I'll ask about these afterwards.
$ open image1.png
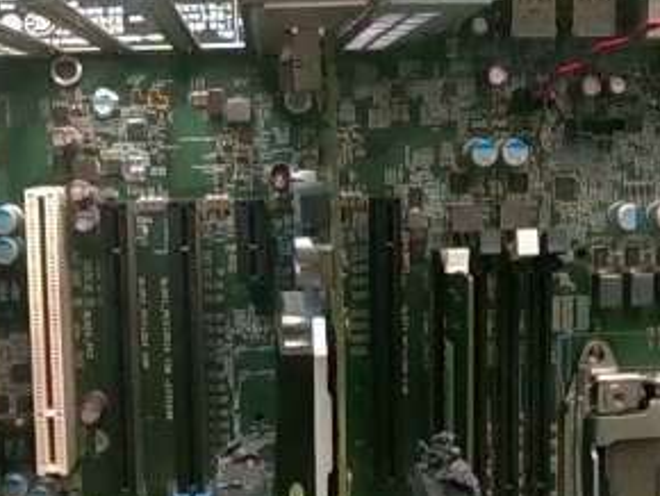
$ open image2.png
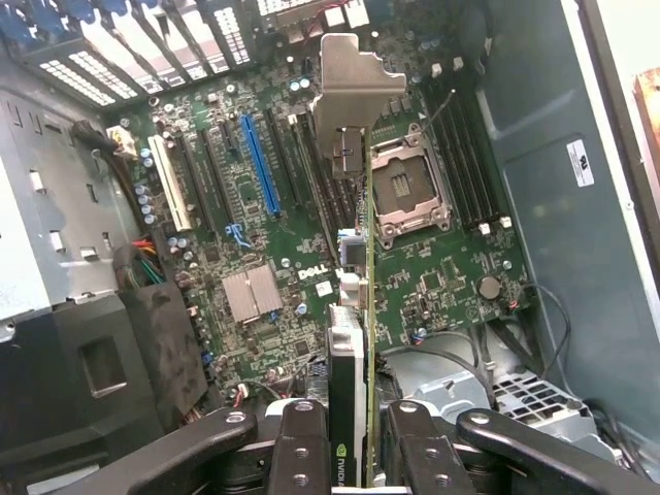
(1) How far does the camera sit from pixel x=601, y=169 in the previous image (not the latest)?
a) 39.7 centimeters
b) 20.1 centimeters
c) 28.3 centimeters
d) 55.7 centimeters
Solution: c)
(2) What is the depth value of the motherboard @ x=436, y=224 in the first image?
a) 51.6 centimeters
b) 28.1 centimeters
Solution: b)
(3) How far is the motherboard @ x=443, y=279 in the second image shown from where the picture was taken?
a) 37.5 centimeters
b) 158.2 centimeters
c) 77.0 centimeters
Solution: a)
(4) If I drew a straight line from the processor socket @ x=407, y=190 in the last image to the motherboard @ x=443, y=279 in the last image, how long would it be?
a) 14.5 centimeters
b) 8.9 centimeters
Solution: b)
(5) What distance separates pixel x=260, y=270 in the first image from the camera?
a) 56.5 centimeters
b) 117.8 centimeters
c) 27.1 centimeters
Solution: c)
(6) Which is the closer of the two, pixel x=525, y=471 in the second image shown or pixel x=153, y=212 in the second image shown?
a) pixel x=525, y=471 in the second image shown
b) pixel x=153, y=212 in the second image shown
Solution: a)
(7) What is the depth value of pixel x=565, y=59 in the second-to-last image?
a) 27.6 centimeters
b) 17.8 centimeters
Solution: a)
